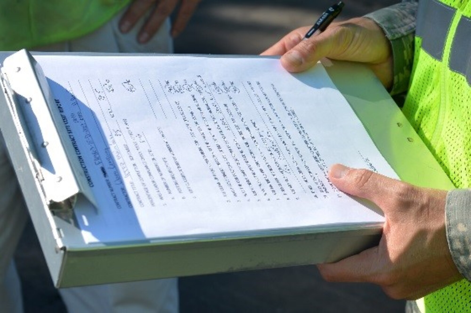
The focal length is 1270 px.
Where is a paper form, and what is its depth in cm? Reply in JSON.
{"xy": [207, 145], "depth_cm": 92.5}
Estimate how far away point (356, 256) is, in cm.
92.6
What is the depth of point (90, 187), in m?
0.855
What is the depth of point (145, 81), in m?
0.971
